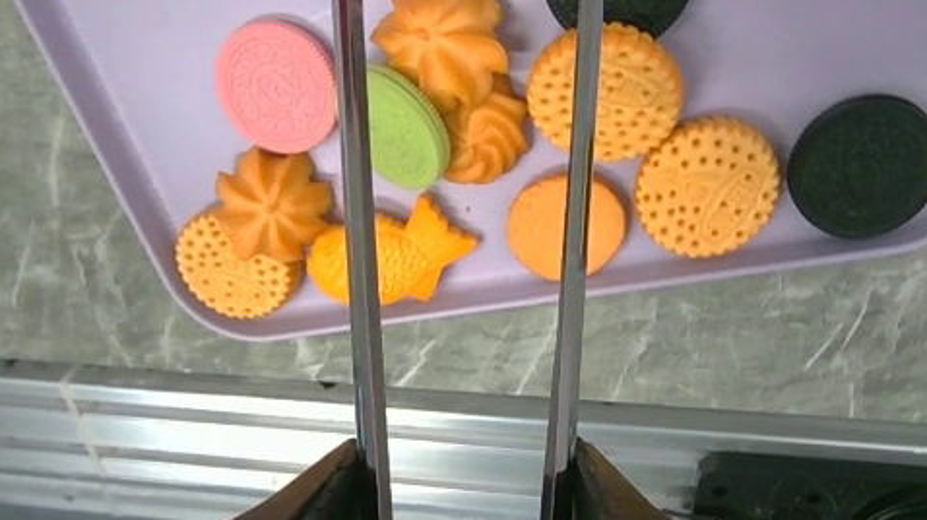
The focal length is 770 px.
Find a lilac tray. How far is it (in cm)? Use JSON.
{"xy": [829, 10], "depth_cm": 22.9}
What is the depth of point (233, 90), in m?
0.264
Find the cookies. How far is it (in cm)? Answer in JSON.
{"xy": [706, 185], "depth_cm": 25.5}
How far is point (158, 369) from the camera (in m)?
0.357
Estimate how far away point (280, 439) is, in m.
0.370
